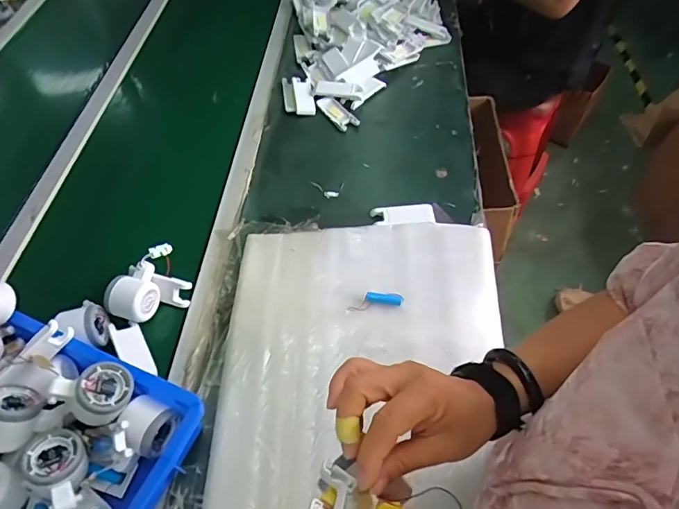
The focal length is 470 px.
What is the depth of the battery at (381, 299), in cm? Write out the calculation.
Edge pixels: (364, 297), (403, 300)
Actual span ~ 5.5 cm
Span in the image = sqrt((403 - 364)**2 + (300 - 297)**2) = 39 px
Distance from the camera = focal length * actual span / span in the image = 470 * 5.5 / 39 = 66.3 cm
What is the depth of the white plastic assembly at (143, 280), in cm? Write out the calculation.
Edge pixels: (112, 314), (179, 278)
Actual span ~ 11.1 cm
Span in the image = sqrt((179 - 112)**2 + (314 - 278)**2) = 76 px
Distance from the camera = focal length * actual span / span in the image = 470 * 11.1 / 76 = 68.6 cm
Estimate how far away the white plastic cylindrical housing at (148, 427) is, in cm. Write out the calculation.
Edge pixels: (164, 404), (134, 452)
Actual span ~ 6.6 cm
Span in the image = sqrt((164 - 134)**2 + (452 - 404)**2) = 57 px
Distance from the camera = focal length * actual span / span in the image = 470 * 6.6 / 57 = 54.4 cm
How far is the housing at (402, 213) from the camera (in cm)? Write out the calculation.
Edge pixels: (370, 215), (433, 212)
Actual span ~ 10.6 cm
Span in the image = sqrt((433 - 370)**2 + (215 - 212)**2) = 63 px
Distance from the camera = focal length * actual span / span in the image = 470 * 10.6 / 63 = 79.1 cm
